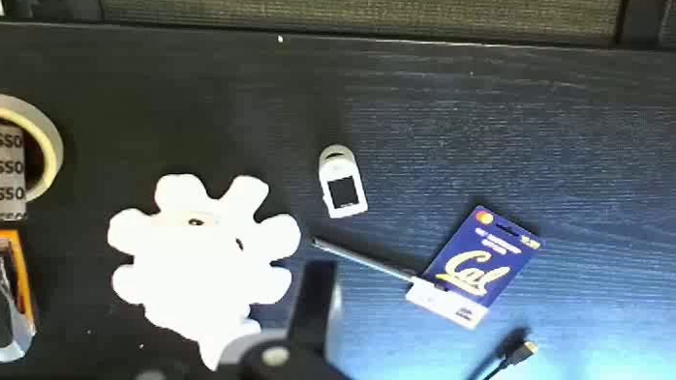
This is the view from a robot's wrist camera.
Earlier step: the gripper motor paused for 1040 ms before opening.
> the depth at the pen near [366, 260], in cm? Digits only.
72.9
> As seen in the photo, which lies farther from the camera: the point at [105, 323] or the point at [160, 94]?
point at [105, 323]
> Say the depth of the point at [503, 63]. Measure in cm. Digits only.
64.0
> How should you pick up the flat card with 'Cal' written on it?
Grip it by its edges, without bending it.
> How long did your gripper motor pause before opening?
1040 ms
> Camera-to-Cal card near [475, 263] range, in cm? Digits only.
74.4
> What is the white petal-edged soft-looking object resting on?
It is lying on the dark tabletop.
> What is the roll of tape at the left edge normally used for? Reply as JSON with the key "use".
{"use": "sticking or holding things together"}
